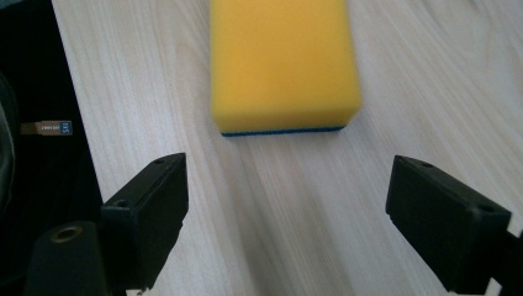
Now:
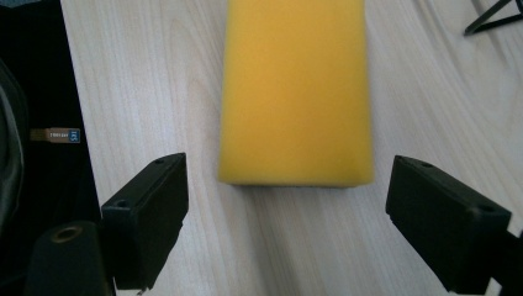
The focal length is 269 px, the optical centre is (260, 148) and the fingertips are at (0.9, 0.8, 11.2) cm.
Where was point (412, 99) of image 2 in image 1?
[393, 46]
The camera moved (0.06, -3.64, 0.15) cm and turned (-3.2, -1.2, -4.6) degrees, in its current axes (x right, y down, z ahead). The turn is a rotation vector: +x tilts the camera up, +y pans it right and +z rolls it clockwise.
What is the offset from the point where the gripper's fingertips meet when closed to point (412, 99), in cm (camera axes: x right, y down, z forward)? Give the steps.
In image 1: (393, 46)
Lens distortion: small
Corrected for the turn = (393, 46) rotated by (3.2, 1.2, 4.6) degrees = (412, 39)
Disparity in y = 39 − 99 = -60 px
Pixels from centre = 39 − 148 = -109 px
Depth = (focal length × move down − pixels from centre × move ahead) ÷ disparity = (269 × (-3.64) − (-109) × 0.15) ÷ (-60) = (-979.16 − (-16.35)) ÷ (-60) = -962.81 ÷ (-60) = 16.0 cm
Right of the camera = (x − centre x) × depth ÷ focal length = (412 − 260) × 16.0 ÷ 269 = 9.0 cm
Down from the camera = (y − centre y) × depth ÷ focal length = (99 − 148) × 16.0 ÷ 269 = -2.9 cm
Offset = (right, down, depth) − fingertips = (9.0, -2.9, 16.0) − (0.9, 0.8, 11.2) = (8.1, -3.7, 4.8) cm
Between the fingers? no
